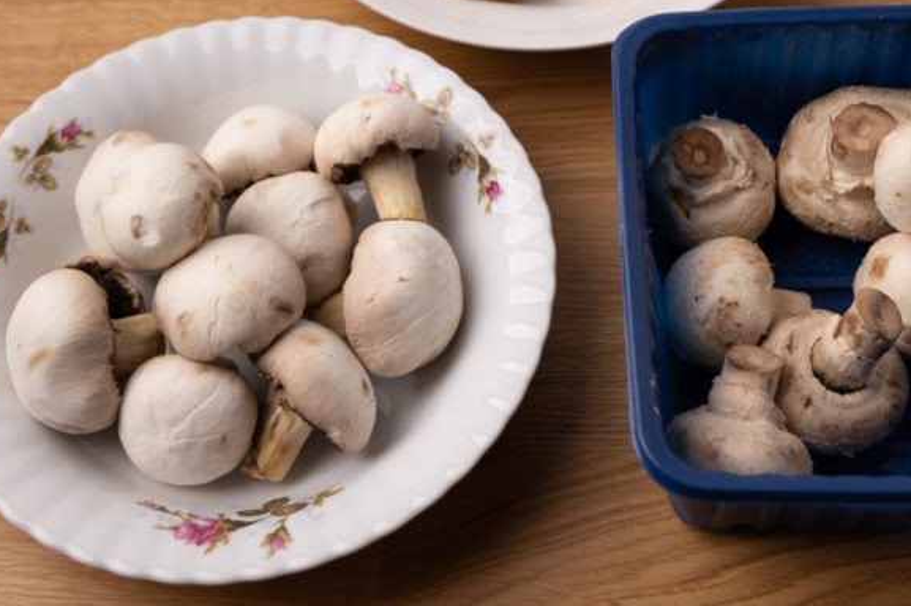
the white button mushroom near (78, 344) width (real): 52 mm
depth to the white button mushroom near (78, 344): 548 mm
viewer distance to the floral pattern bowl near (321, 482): 565 mm
